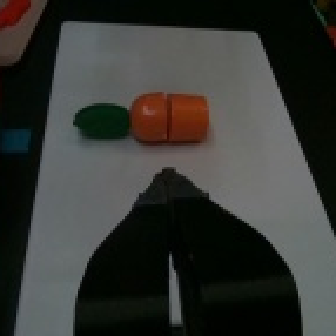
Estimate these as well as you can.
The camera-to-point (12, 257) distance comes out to 12.0 in.
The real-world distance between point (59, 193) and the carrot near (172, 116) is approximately 4.8 in.
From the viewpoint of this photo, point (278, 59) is 19.7 in away.
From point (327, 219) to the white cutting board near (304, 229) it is 1.1 in.
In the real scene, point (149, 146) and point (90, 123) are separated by 2.5 in, point to point.
